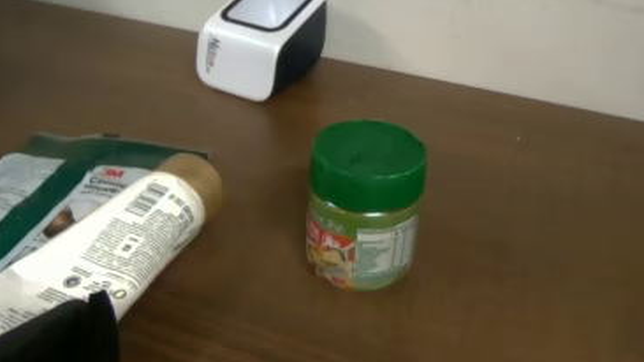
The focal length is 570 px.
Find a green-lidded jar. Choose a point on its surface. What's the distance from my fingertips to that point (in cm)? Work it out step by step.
Where the fingertips would meet: pixel (384, 337), depth ~ 9.5 cm
Green-lidded jar: pixel (368, 155), depth ~ 31.7 cm
Ahead = object depth - fingertip depth = 31.7 - 9.5 = 22.2 cm
Right of the fingertips ~ -0.9 cm
Down from the fingertips ~ -2.0 cm
Straight-line distance = sqrt(ahead**2 + right**2 + down**2) = sqrt(22.2**2 + (-0.9)**2 + (-2.0)**2) = 22.3 cm
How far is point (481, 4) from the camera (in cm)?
59.4
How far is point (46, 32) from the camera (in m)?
0.65
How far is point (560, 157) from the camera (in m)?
0.51
